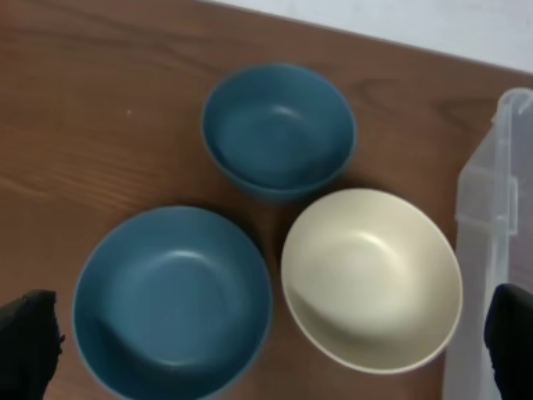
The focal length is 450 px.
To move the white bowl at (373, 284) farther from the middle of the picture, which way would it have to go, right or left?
Right
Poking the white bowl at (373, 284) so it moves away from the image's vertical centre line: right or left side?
Left
